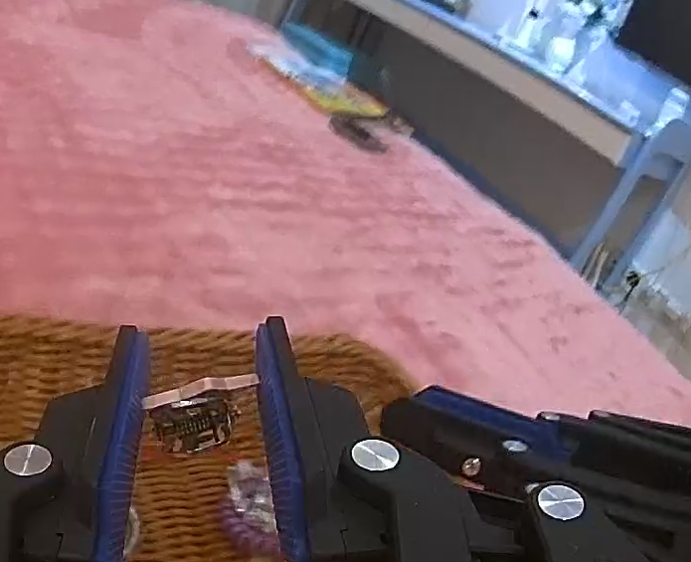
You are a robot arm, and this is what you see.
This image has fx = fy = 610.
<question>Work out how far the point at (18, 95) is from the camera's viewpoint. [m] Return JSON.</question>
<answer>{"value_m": 0.523}</answer>
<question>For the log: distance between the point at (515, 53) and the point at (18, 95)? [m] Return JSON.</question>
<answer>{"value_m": 1.274}</answer>
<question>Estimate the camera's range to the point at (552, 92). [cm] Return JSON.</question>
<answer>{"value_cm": 135.7}</answer>
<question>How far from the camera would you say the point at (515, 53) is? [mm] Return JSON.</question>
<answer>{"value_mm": 1458}</answer>
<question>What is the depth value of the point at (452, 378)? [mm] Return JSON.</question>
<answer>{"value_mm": 468}</answer>
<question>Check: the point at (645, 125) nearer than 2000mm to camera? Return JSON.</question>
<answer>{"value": true}</answer>
